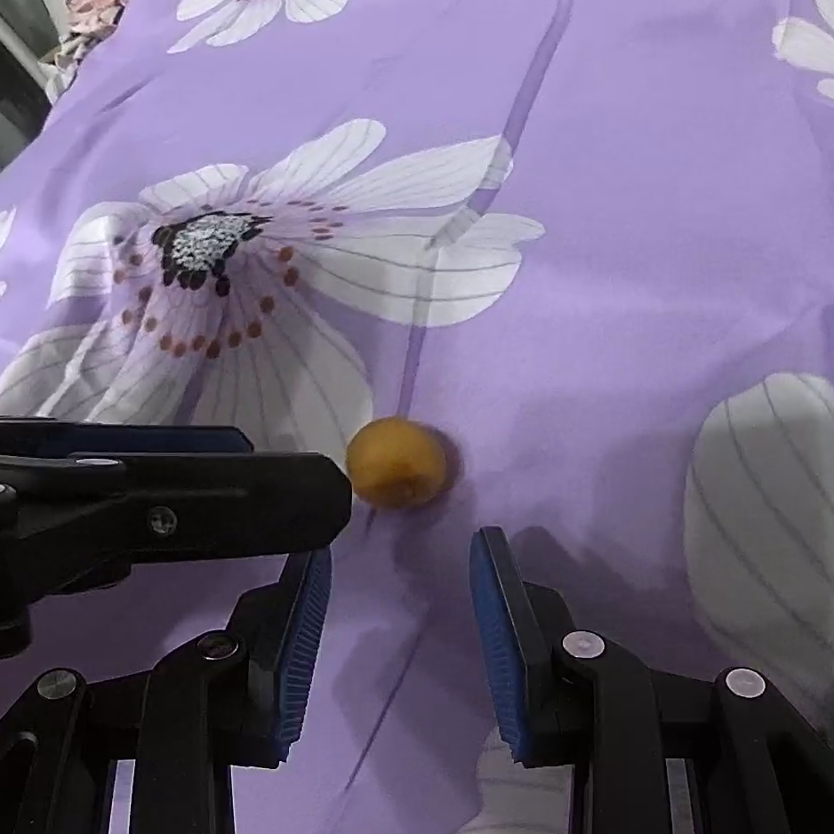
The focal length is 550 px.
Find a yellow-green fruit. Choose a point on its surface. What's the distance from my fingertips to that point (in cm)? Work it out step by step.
Where the fingertips would meet: at (409, 552), depth ≈ 12.9 cm
Yellow-green fruit: at (395, 464), depth ≈ 14.1 cm
Forward = object depth - fingertip depth = 14.1 - 12.9 = 1.2 cm
Right of the fingertips ≈ -0.4 cm
Down from the fingertips ≈ -2.0 cm
Distance = sqrt(forward^2 + right^2 + down^2) = sqrt(1.2^2 + (-0.4)^2 + (-2.0)^2) = 2.4 cm
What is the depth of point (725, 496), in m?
0.117
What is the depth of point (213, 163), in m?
0.281
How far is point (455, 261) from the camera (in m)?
0.163
